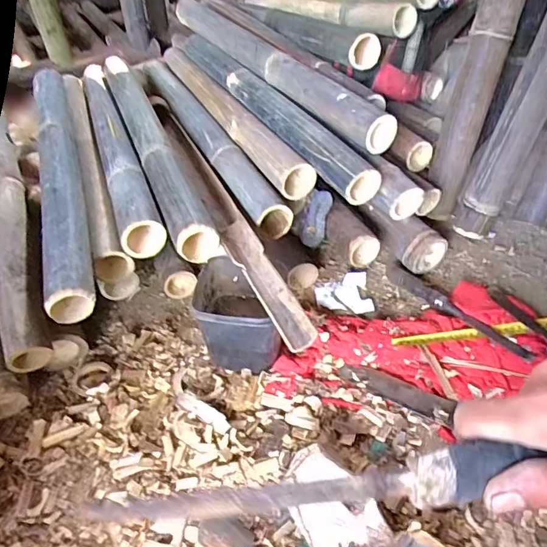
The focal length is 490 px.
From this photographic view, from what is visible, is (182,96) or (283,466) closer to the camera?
(283,466)

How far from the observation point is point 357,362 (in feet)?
2.108

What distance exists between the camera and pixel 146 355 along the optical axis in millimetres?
684

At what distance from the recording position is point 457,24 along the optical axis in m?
0.997

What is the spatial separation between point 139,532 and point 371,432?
10.95 inches

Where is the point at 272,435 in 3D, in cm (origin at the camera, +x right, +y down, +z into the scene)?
(-0.1, 19.3, 57.9)

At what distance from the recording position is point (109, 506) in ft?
1.757

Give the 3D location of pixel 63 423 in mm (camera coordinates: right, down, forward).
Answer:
(-260, 185, 602)

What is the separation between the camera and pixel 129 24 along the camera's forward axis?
1.435m

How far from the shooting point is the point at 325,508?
18.88 inches

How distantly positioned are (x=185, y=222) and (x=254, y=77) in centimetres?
39.2

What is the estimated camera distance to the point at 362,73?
2.755 ft

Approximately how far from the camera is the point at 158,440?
0.589 meters

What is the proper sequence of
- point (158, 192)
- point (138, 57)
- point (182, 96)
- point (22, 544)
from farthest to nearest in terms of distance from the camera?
point (138, 57), point (182, 96), point (158, 192), point (22, 544)

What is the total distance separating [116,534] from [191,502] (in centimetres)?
8.2

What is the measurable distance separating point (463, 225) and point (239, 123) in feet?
1.348

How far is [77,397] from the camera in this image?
64.1 cm

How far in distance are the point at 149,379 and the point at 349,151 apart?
0.407 m

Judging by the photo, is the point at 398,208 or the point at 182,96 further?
the point at 182,96

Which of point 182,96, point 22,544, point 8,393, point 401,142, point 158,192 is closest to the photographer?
point 22,544

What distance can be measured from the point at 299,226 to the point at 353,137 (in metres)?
0.164

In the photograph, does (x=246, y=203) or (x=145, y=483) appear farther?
(x=246, y=203)

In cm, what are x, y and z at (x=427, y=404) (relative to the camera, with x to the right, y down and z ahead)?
(18.8, 16.0, 59.2)
